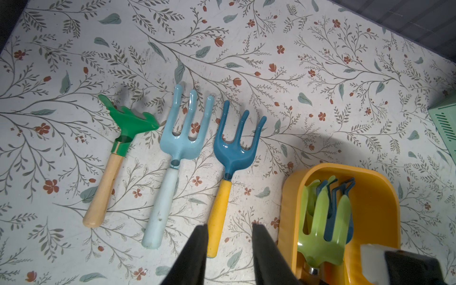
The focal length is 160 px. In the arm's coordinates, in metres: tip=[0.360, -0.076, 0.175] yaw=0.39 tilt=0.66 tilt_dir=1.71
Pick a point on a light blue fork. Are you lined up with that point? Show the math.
Light blue fork: pixel (182, 147)
Where the gripper would land if lowered vertically: (209, 194)
Offset right in the image ≈ -0.041 m
Offset up in the image ≈ 0.066 m
Image right, in the arm's axes = (cos(yaw), sin(yaw)) = (cos(0.39), sin(0.39)) = (0.925, 0.380)
Image up, in the arm's axes = (-sin(yaw), cos(yaw)) = (-0.380, 0.925)
Move = offset right * image right + offset up * image up = -0.041 * (0.925, 0.380) + 0.066 * (-0.380, 0.925) = (-0.063, 0.045) m
Goal = tip + move = (0.360, -0.076) + (-0.063, 0.045) = (0.297, -0.031) m
Distance to move = sqrt((-0.063)^2 + 0.045^2) = 0.077 m
Lined up (within 0.02 m)? 0.077 >= 0.02, so no
